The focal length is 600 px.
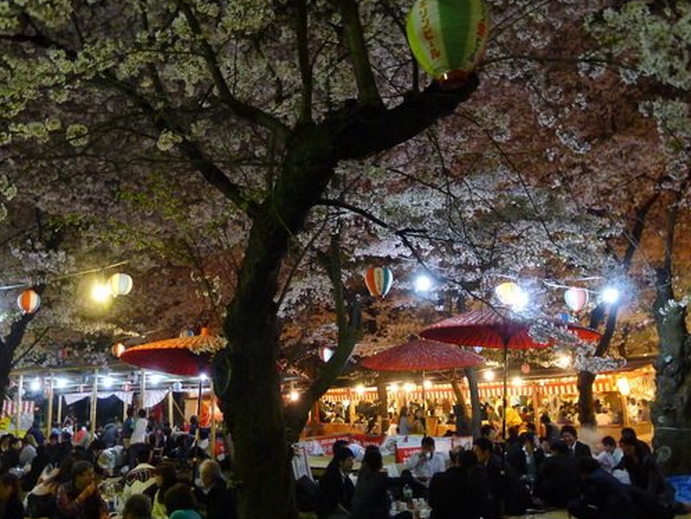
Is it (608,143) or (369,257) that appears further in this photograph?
(369,257)

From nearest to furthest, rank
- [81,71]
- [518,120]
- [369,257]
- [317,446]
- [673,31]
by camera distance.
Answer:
[673,31]
[81,71]
[518,120]
[317,446]
[369,257]

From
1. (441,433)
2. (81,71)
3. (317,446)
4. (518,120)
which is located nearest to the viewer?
(81,71)

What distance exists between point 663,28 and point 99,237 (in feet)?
46.9

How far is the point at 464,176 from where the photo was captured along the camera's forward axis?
45.0 feet

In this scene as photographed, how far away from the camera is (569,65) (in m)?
14.0

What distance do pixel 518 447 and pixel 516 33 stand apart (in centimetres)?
776

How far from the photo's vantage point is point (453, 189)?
1407 centimetres

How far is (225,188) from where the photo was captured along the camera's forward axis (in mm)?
7429

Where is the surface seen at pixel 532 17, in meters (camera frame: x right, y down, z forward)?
(3.27, -4.26, 10.87)

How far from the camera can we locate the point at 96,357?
2694 centimetres

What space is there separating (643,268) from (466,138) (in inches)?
385

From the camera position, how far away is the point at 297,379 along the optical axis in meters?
31.2

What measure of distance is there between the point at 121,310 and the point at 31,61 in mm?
17781

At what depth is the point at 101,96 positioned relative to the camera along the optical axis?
11103 millimetres

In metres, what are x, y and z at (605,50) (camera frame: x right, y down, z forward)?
(3.32, -2.67, 7.93)

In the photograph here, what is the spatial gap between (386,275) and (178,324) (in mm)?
16177

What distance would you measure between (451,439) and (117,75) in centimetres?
1189

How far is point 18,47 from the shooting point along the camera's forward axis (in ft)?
32.8

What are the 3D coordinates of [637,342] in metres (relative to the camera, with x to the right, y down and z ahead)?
(14.80, 4.20, 31.31)

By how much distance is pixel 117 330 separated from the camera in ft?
78.4

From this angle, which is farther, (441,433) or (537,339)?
(441,433)
